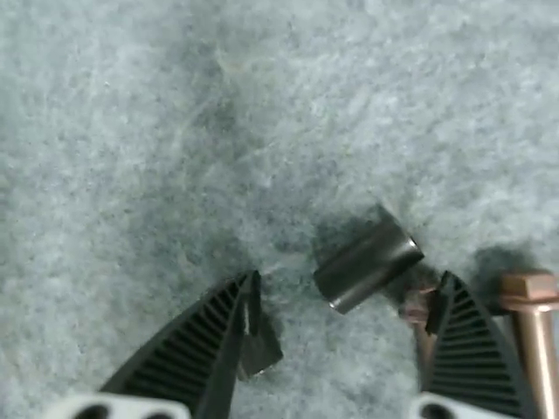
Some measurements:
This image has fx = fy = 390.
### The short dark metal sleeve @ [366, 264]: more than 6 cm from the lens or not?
Yes.

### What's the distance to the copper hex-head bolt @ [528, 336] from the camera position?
11.3 cm.

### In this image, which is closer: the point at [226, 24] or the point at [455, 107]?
The point at [455, 107].

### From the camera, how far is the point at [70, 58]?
18.2 cm.

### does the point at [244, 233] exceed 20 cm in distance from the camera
No.

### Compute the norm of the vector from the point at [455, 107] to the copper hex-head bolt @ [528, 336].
7.4 cm.

